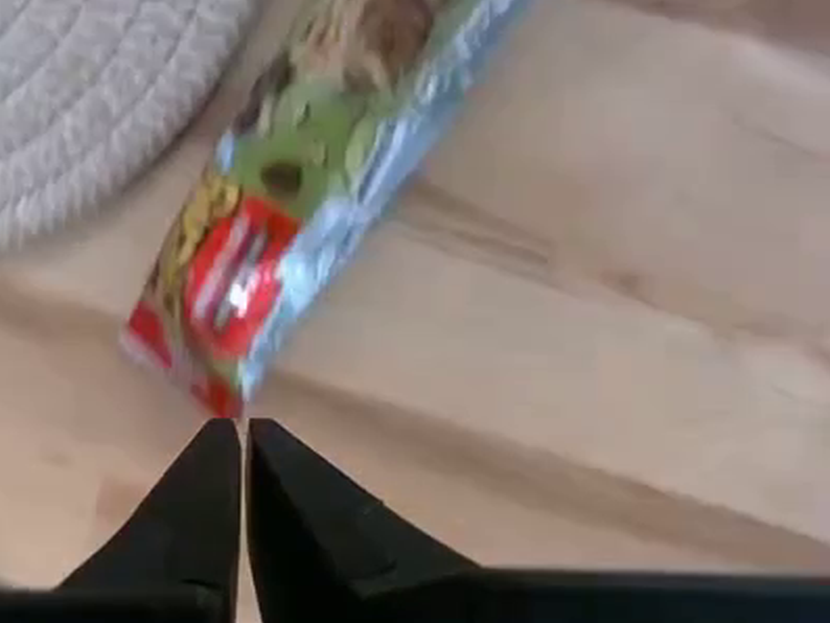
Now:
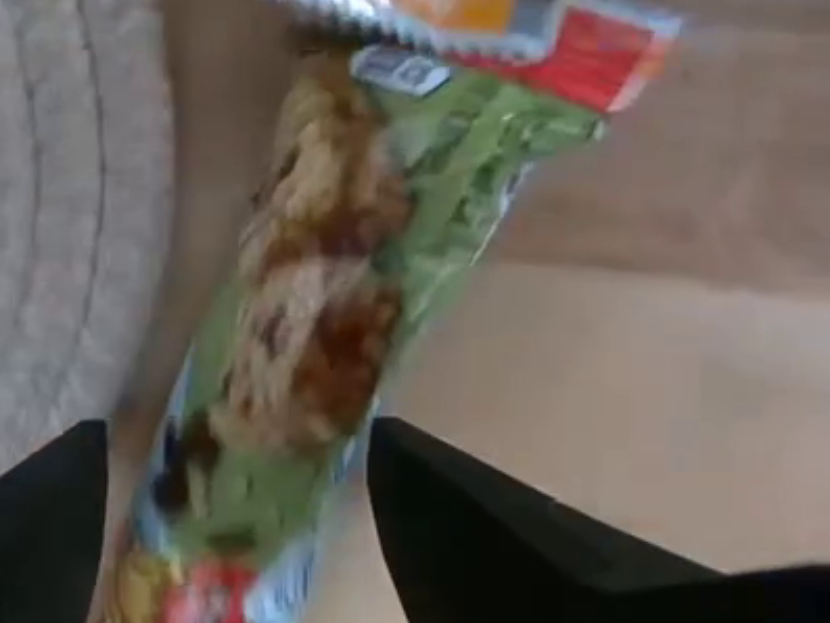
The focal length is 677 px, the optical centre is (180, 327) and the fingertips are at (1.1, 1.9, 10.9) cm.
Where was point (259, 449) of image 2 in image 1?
[322, 77]
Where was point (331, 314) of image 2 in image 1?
out of view
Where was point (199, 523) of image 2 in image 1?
[260, 143]
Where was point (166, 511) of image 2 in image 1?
[238, 131]
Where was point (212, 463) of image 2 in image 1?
[283, 85]
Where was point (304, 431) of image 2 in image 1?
[360, 67]
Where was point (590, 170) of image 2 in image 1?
out of view
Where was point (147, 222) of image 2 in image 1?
out of view
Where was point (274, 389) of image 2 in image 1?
[346, 22]
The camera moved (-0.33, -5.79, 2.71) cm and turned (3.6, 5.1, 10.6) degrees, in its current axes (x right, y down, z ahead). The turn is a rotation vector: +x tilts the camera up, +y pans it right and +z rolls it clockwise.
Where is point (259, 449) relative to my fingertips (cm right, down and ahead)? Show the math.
In image 1: (322, 77)
Lens distortion: small
Corrected for the turn = (322, 77) rotated by (-3.6, -5.1, -10.6) degrees = (215, 111)
Disparity in y = 111 − 449 = -338 px
Pixels from centre = 111 − 327 = -216 px
Depth = (focal length × move down − pixels from centre × move ahead) / disparity = (677 × (-5.79) − (-216) × 2.71) / (-338) = (-3919.83 − (-585.36)) / (-338) = -3334.47 / (-338) = 9.9 cm
Right of the camera = (x − centre x) × depth / focal length = (259 − 180) × 9.9 / 677 = 1.2 cm
Down from the camera = (y − centre y) × depth / focal length = (449 − 327) × 9.9 / 677 = 1.8 cm
Offset = (right, down, depth) − fingertips = (1.2, 1.8, 9.9) − (1.1, 1.9, 10.9) = (0.1, -0.1, -1.0) cm
If I closed now, would that point be between the fingertips? yes
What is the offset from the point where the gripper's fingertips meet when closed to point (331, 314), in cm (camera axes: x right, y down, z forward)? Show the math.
In image 1: out of view, so can't triangulate
Estimated depth ≈ 9.2 cm
Right of the camera = (x − centre x) × depth / focal length = (331 − 180) × 9.2 / 677 = 2.1 cm
Down from the camera = (y − centre y) × depth / focal length = (314 − 327) × 9.2 / 677 = -0.2 cm
Offset = (right, down, depth) − fingertips = (2.1, -0.2, 9.2) − (1.1, 1.9, 10.9) = (1.0, -2.1, -1.7) cm
If I closed now, would that point be between the fingertips? no
